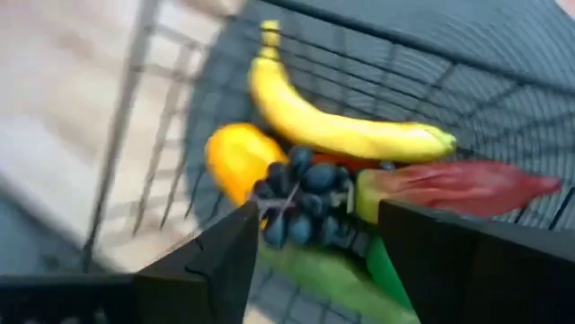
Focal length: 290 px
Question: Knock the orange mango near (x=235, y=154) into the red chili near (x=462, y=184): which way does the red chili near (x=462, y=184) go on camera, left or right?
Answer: right

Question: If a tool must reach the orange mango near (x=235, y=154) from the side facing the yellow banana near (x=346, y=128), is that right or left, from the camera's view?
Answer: right

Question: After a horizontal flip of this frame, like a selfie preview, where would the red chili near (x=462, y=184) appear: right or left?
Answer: left

